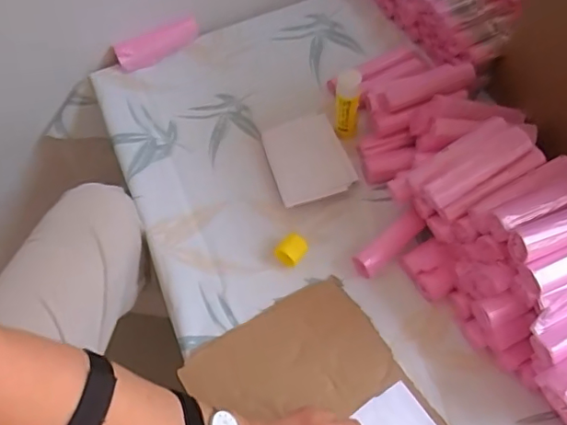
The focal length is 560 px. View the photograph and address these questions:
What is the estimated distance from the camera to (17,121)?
798mm

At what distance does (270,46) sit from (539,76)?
0.36m

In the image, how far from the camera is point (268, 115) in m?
0.73

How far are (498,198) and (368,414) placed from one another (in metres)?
0.25

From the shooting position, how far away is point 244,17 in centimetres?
82.6

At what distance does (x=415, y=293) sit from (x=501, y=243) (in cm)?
11.3

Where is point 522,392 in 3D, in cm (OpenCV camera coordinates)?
(24.2, 18.2, 56.5)

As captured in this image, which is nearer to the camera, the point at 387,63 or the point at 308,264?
the point at 308,264

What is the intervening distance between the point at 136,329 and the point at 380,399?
1.250 ft

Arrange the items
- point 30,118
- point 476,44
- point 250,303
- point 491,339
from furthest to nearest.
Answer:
point 30,118 > point 476,44 > point 250,303 > point 491,339

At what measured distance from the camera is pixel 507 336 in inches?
21.91

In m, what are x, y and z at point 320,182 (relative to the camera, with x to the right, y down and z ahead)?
(0.045, -0.036, 0.680)

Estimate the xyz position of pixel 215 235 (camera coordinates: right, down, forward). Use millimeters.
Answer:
(-79, 28, 654)

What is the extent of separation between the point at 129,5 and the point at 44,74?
153mm

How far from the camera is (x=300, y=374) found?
0.58 m

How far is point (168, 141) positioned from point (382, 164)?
27.6cm

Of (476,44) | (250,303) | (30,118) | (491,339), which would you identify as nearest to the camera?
(491,339)

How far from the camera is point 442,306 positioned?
0.61 meters

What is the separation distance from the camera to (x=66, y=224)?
61.4 cm

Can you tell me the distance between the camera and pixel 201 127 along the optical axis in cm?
73.7

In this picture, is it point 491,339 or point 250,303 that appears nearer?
point 491,339

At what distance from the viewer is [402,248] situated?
62.9cm
